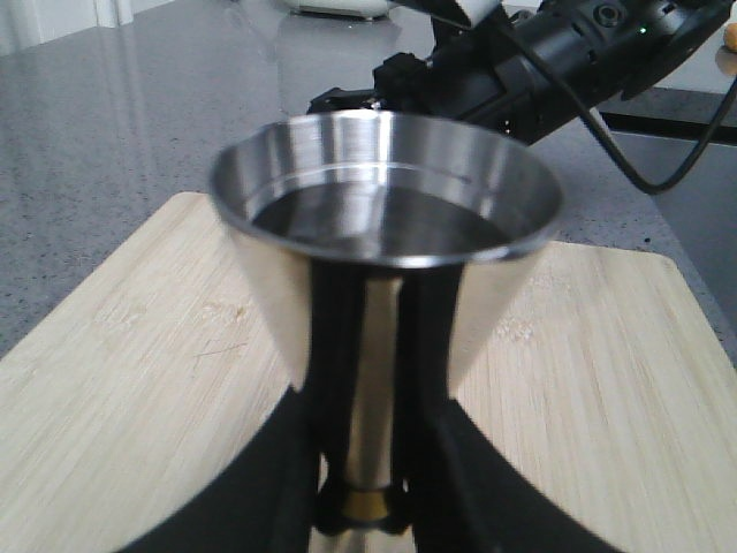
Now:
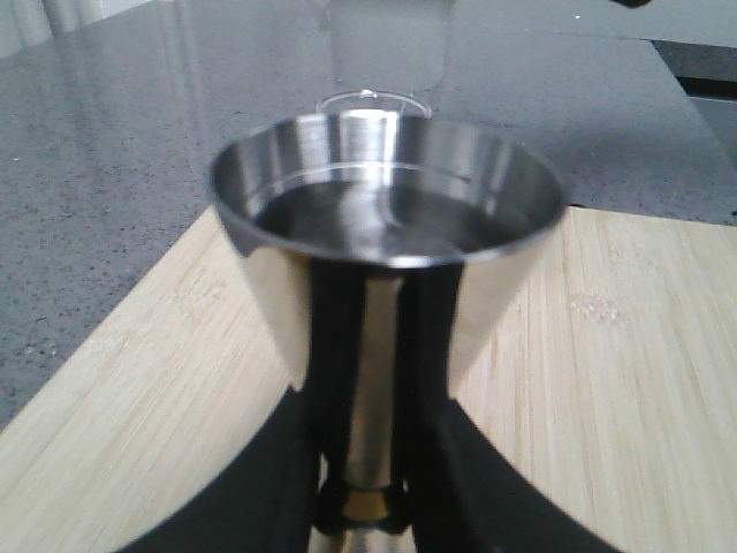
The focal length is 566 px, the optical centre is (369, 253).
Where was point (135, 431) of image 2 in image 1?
[38, 460]
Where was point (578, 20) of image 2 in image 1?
hidden
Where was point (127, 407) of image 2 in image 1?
[31, 436]
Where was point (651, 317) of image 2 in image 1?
[561, 337]
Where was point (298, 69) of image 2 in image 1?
[240, 98]
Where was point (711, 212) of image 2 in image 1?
[625, 239]
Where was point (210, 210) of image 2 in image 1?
[136, 234]
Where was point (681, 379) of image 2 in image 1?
[586, 396]
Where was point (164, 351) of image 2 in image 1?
[75, 379]
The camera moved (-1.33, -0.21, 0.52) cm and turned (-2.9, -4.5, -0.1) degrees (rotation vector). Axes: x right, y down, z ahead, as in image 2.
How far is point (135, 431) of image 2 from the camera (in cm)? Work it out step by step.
Same point in image 1: (38, 460)
Lens distortion: small
Without the rotation = (38, 460) rotated by (2.9, 4.5, 0.1) degrees = (100, 420)
Shift in x = 100 − 135 = -35 px
Pixels from centre = 100 − 369 = -269 px
Depth = (focal length × move right − pixels from centre × move ahead) / shift = (566 × (-1.33) − (-269) × 0.52) / (-35) = (-752.78 − (-139.88)) / (-35) = -612.9 / (-35) = 17.5 cm
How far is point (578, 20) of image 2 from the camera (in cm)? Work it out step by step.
Same point in image 1: hidden, so can't triangulate
Depth ≈ 73.4 cm
